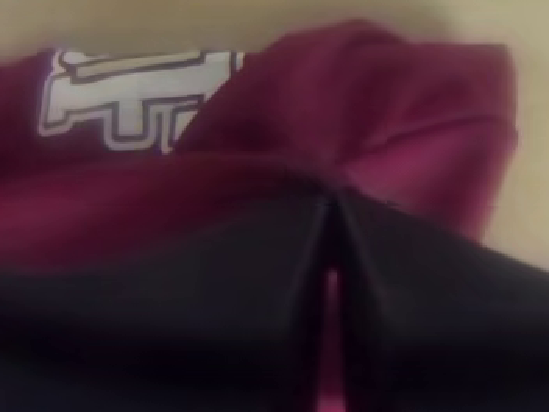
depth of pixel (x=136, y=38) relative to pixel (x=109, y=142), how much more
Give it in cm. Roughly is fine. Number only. 3
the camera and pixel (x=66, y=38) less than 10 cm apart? Nope
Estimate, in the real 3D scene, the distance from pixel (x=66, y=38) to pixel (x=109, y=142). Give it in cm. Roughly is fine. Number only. 8
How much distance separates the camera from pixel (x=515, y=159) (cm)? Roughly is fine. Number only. 16
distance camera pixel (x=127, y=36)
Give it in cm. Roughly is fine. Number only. 23
